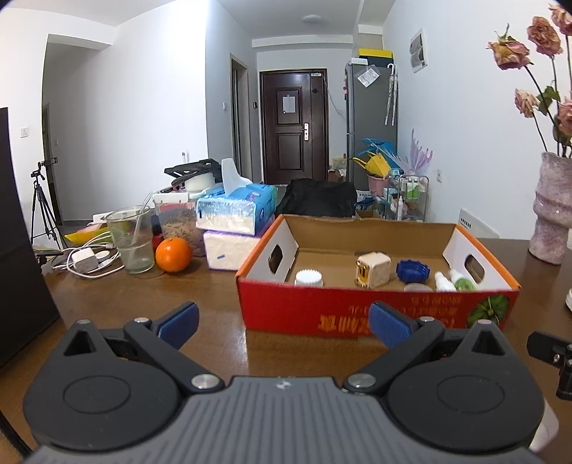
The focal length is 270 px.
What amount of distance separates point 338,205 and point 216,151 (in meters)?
1.762

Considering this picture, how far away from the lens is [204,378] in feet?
0.198

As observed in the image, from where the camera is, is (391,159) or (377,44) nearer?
(391,159)

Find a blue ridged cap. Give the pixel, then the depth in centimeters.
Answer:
(411, 270), 37.0 centimeters

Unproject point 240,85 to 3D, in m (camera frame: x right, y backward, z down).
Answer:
(-0.679, -3.585, -2.334)

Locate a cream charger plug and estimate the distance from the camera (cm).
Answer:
(373,269), 35.3 cm

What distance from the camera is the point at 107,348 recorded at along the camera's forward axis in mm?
66

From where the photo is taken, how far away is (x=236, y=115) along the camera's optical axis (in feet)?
11.452

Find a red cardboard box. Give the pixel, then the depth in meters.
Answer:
(357, 303), 0.255 meters

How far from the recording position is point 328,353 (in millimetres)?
261

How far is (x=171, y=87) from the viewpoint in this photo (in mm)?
2312

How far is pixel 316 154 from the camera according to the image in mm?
4524

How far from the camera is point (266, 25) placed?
308.6 cm

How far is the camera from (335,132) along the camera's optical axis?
433.1cm

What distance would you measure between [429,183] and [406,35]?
1508 mm

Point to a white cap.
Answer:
(308, 277)

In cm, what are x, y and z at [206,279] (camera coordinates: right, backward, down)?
(-12.4, -41.0, 6.6)

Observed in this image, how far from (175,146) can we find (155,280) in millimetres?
2573

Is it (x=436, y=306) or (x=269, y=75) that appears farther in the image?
(x=269, y=75)

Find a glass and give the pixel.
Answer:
(131, 239)

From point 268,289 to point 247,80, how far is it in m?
4.223
